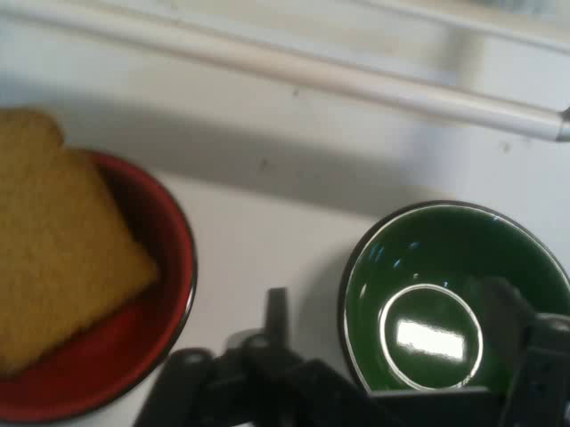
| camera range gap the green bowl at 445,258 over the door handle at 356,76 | 9 cm. |
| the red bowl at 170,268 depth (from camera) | 33 cm. |
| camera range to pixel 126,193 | 33 cm. |
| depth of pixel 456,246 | 37 cm. |
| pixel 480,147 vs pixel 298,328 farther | Pixel 480,147. |
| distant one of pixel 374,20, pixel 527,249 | Pixel 374,20. |
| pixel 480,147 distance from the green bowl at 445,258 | 12 cm. |
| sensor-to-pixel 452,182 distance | 44 cm. |
